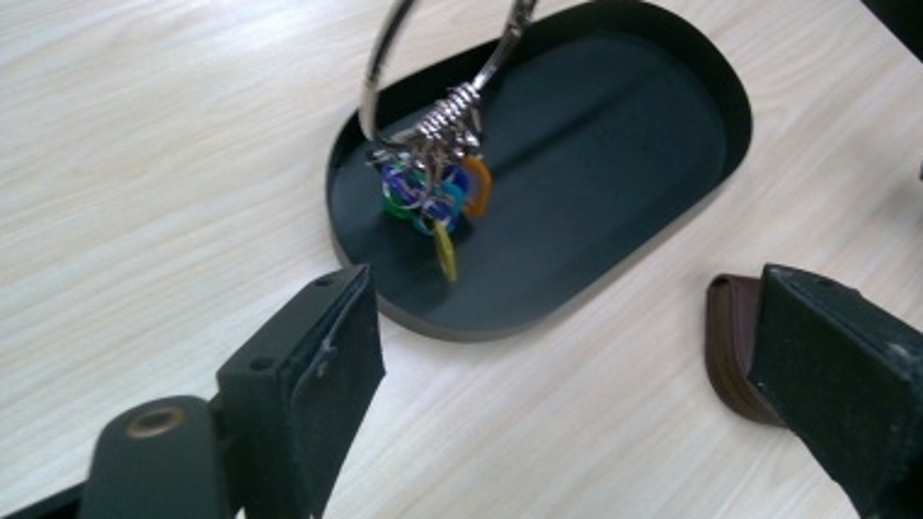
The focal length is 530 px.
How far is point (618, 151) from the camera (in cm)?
34.8
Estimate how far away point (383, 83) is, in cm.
32.6
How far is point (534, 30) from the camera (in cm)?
34.0
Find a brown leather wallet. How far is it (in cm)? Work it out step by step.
Pixel: (732, 292)
Opposite edges: (724, 274), (748, 418)
Apparent span = sqrt((748 - 724)**2 + (418 - 274)**2) = 146 px
True span ~ 8.3 cm
Distance from the camera = focal length * true span / apparent span = 530 * 8.3 / 146 = 30.1 cm
